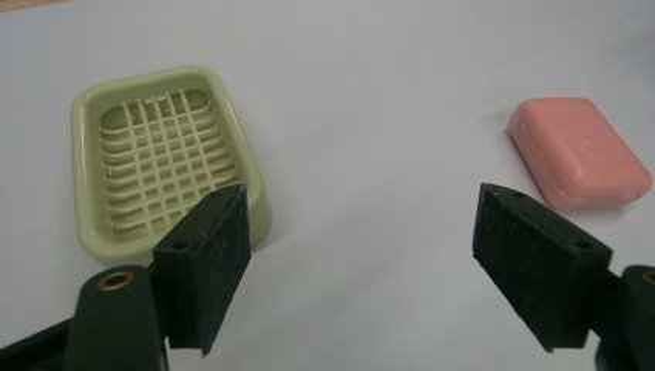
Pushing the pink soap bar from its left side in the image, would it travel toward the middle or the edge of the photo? The edge.
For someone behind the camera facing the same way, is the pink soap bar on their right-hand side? Yes.
